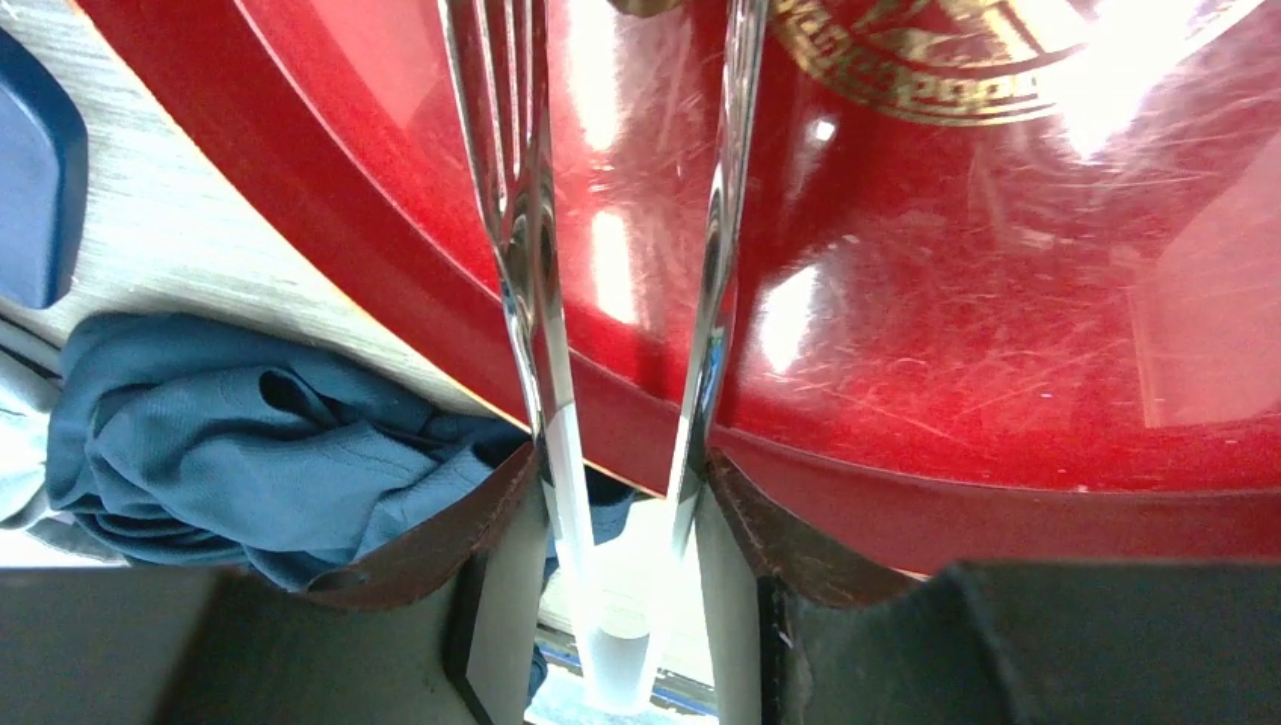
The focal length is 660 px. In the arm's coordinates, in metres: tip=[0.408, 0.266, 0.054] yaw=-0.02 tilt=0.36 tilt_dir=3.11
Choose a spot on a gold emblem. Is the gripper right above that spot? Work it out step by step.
Gold emblem: at (944, 61)
Going straight down, the gripper lands at: (669, 338)
Gap right in the image ≈ 0.041 m
Gap up in the image ≈ 0.082 m
Image right, in the arm's axes = (cos(yaw), sin(yaw)) = (cos(-0.02), sin(-0.02)) = (1.000, -0.020)
Image up, in the arm's axes = (-sin(yaw), cos(yaw)) = (0.020, 1.000)
Move = gap right · image right + gap up · image up = 0.041 · (1.000, -0.020) + 0.082 · (0.020, 1.000) = (0.043, 0.081) m
Target = tip + move = (0.408, 0.266) + (0.043, 0.081) = (0.451, 0.347) m
Length of the move = √(0.043² + 0.081²) = 0.092 m
Lined up (within 0.02 m)? 0.092 ≥ 0.02, so no
